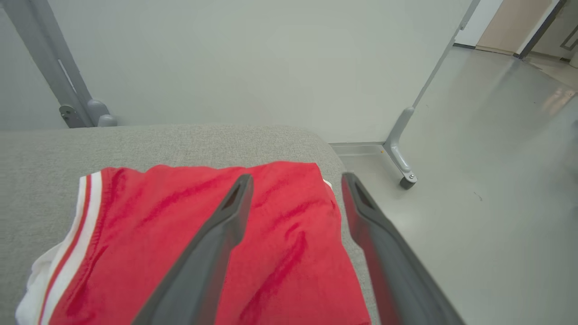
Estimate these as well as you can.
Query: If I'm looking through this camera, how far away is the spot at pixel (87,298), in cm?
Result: Roughly 13.7 cm.
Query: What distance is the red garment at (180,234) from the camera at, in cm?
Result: It's roughly 17.5 cm from the lens.
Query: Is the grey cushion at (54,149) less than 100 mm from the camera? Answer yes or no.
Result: no
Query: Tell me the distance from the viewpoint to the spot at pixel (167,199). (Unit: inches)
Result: Roughly 7.6 in from the viewpoint.
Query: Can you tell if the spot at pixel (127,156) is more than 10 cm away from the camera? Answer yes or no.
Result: yes
